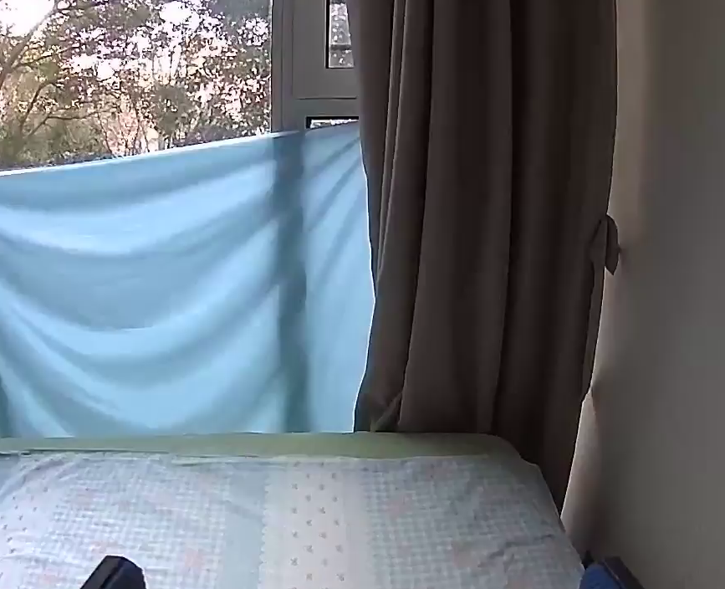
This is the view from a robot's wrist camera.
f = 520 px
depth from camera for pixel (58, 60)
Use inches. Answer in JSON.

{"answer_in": 39.8}

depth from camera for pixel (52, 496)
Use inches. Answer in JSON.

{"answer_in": 31.9}

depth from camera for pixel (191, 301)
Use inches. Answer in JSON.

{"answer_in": 45.6}

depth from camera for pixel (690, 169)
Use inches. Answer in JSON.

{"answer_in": 26.7}

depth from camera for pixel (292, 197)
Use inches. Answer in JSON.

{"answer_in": 43.8}

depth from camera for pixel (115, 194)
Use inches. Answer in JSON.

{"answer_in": 42.6}

